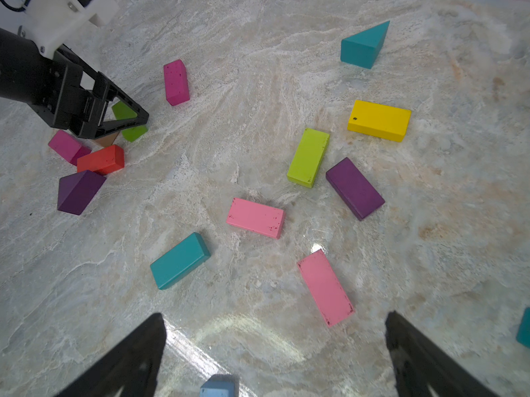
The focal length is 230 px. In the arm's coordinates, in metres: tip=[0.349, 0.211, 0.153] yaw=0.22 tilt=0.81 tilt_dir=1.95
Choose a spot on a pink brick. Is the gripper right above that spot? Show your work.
Pink brick: at (325, 287)
Going straight down, the gripper lands at: (302, 299)
Error right in the picture ≈ 0.023 m
Error up in the picture ≈ 0.011 m
Picture right, in the arm's axes = (cos(yaw), sin(yaw)) = (cos(0.22), sin(0.22)) = (0.976, 0.218)
Picture up, in the arm's axes = (-sin(yaw), cos(yaw)) = (-0.218, 0.976)
Move = error right * picture right + error up * picture up = 0.023 * (0.976, 0.218) + 0.011 * (-0.218, 0.976) = (0.020, 0.016) m
Target = tip + move = (0.349, 0.211) + (0.020, 0.016) = (0.369, 0.227) m
Length of the move = sqrt(0.020^2 + 0.016^2) = 0.026 m
Lined up (within 0.02 m)? 0.026 >= 0.02, so no
